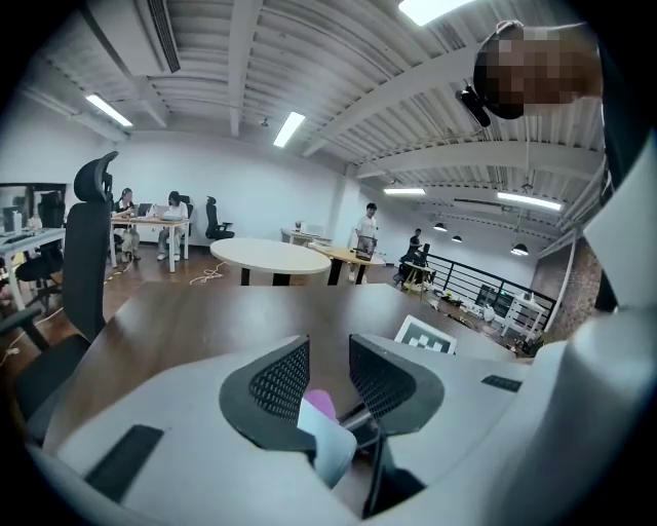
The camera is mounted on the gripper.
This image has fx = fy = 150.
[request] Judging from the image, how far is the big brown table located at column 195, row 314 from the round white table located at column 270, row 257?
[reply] 0.70 m
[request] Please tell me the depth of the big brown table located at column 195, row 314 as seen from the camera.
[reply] 0.33 m
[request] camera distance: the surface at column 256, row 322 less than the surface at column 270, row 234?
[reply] Yes
